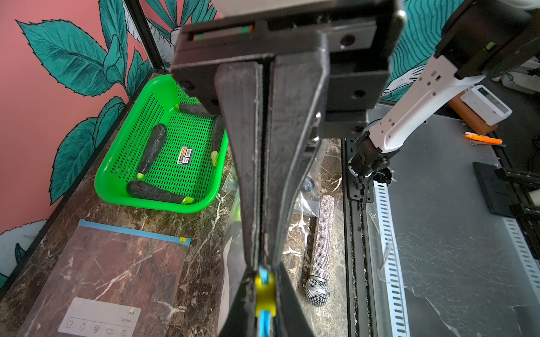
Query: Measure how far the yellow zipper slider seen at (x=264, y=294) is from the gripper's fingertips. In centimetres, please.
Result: The gap is 1.8 cm.
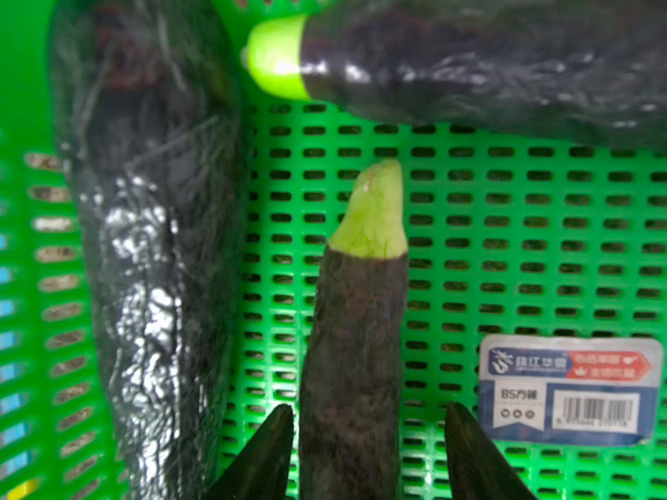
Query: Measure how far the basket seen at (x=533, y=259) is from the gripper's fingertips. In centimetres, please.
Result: The gap is 7.3 cm.
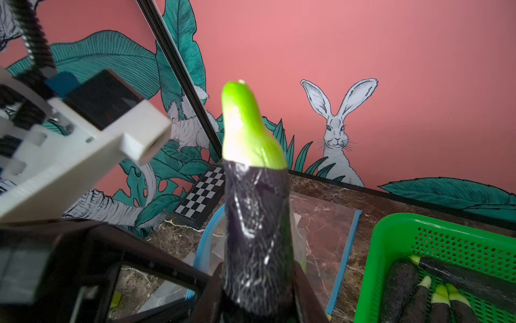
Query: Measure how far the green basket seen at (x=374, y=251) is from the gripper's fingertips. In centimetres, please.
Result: The gap is 31.6 cm.
